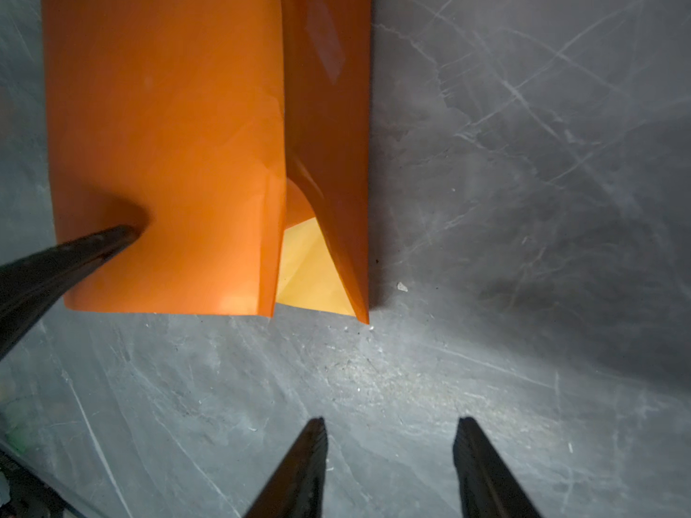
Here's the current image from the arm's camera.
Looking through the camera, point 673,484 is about 10.7 centimetres away.
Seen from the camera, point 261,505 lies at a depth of 6.4 centimetres.
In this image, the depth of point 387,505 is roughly 17.0 centimetres.
